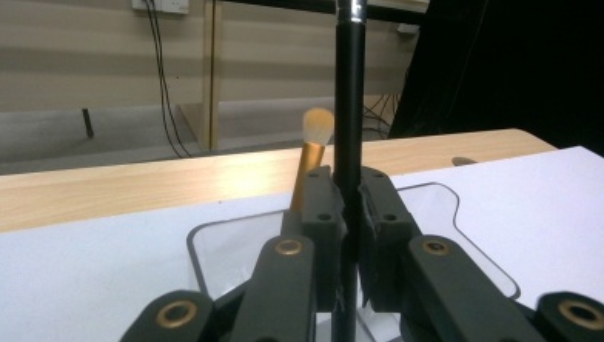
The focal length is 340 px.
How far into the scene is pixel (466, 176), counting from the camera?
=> about 39.3 cm
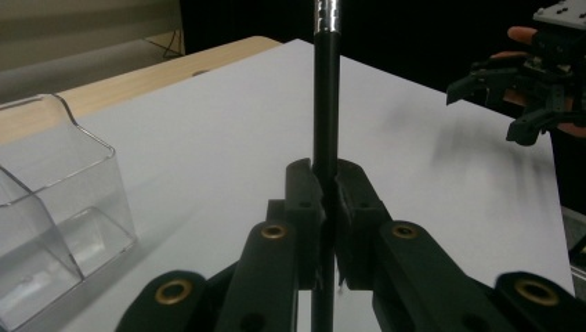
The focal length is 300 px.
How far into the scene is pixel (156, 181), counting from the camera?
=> about 27.7 cm
